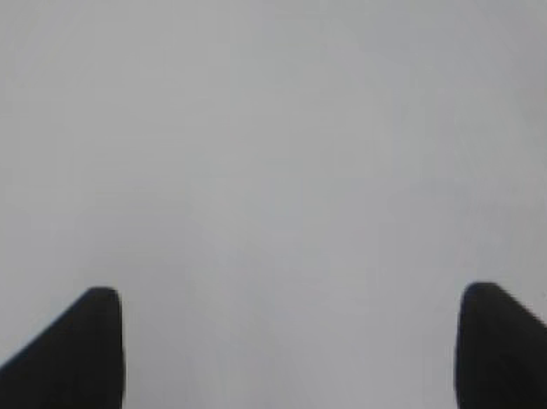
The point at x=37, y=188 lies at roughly 421 millimeters from the camera.
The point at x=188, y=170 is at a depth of 431 millimeters.
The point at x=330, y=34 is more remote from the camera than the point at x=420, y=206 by 109 millimeters.
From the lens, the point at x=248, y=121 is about 459 millimeters away.
